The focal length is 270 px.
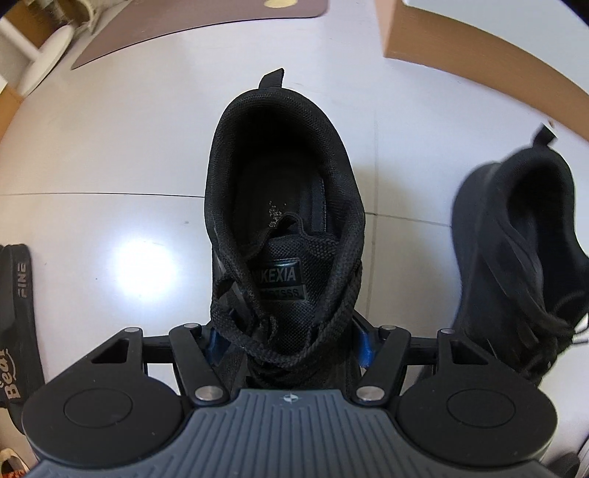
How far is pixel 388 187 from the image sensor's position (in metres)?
0.230

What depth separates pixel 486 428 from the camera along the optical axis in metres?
0.039

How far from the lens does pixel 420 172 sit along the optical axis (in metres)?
0.231

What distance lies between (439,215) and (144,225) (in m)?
0.279

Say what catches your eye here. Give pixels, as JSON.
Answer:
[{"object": "black lace-up sneaker", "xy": [284, 184]}, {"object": "matching black sneaker", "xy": [523, 239]}]

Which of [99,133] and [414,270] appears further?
[99,133]

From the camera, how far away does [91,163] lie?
273 millimetres

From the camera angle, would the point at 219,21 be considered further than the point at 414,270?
Yes

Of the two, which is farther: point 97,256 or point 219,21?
point 219,21

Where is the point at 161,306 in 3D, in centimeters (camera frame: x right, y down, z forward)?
(-11.6, 5.2, 22.1)

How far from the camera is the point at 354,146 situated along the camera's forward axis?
24.2 centimetres

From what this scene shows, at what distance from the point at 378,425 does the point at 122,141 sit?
0.366m

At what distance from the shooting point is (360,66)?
0.883 feet

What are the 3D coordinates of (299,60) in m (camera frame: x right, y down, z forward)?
(0.009, -0.232, 0.278)

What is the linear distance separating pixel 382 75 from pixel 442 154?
12.4 centimetres

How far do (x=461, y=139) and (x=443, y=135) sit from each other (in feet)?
0.079

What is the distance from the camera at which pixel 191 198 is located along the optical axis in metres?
0.243

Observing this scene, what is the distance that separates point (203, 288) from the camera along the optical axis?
222mm
